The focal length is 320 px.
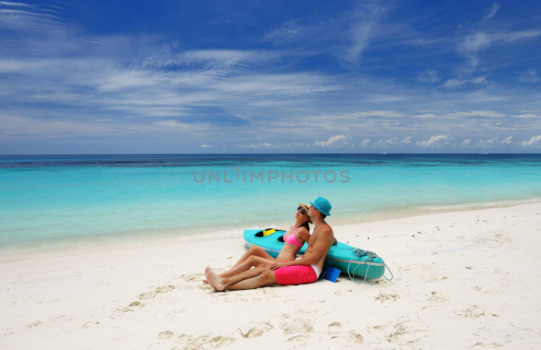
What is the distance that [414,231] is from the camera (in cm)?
669

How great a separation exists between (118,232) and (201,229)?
1.90 m

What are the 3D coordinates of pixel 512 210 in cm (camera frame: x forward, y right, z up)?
(895, 676, -100)

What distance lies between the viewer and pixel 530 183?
17984 millimetres

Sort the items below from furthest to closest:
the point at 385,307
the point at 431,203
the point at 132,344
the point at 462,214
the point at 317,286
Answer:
the point at 431,203 → the point at 462,214 → the point at 317,286 → the point at 385,307 → the point at 132,344

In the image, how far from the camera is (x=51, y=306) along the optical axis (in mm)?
3555

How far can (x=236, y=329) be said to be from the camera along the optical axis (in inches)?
110

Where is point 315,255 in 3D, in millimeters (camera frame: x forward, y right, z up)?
(3893, 553, -983)

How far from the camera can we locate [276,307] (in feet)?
10.5

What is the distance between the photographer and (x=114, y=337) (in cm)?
276

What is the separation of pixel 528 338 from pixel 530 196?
13476mm

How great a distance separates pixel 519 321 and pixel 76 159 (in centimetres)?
7828

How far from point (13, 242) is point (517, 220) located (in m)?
10.9

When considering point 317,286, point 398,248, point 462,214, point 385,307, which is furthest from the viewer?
point 462,214

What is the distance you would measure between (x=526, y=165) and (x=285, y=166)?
3047 cm

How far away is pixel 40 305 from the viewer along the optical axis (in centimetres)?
362

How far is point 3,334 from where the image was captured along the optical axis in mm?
2973

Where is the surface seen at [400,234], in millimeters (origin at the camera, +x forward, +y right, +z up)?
(6469, 2622, -1196)

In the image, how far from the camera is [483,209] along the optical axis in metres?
9.79

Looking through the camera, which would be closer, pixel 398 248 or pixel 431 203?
pixel 398 248

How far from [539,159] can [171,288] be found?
295ft

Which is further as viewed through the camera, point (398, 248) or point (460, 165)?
point (460, 165)
